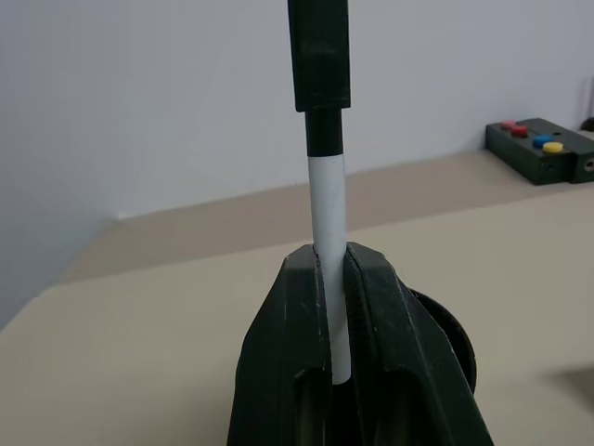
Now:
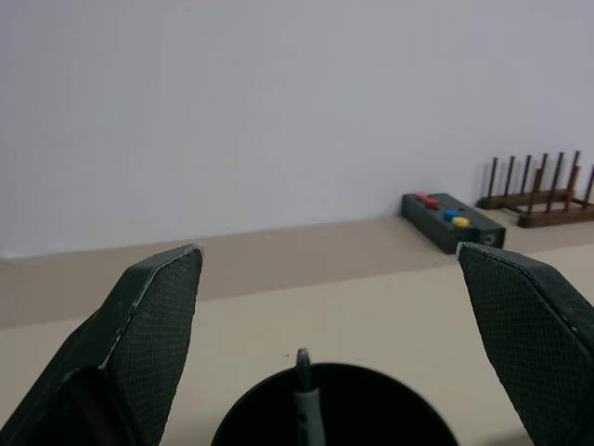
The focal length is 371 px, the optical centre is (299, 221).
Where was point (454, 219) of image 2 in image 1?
[545, 145]
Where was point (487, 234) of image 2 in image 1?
[588, 159]
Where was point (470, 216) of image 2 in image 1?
[566, 139]
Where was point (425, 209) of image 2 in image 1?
[511, 138]
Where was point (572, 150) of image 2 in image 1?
out of view
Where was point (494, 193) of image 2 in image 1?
out of view
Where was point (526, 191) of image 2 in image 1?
out of view
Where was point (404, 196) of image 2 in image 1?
[487, 127]
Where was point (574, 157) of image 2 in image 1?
out of view
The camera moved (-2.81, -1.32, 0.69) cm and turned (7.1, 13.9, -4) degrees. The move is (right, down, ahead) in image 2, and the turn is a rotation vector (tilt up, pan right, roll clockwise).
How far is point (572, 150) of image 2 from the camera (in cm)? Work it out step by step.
In image 1: out of view, so can't triangulate
Depth ≈ 72.7 cm
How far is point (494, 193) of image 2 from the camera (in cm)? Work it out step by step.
In image 1: out of view, so can't triangulate
Depth ≈ 71.8 cm
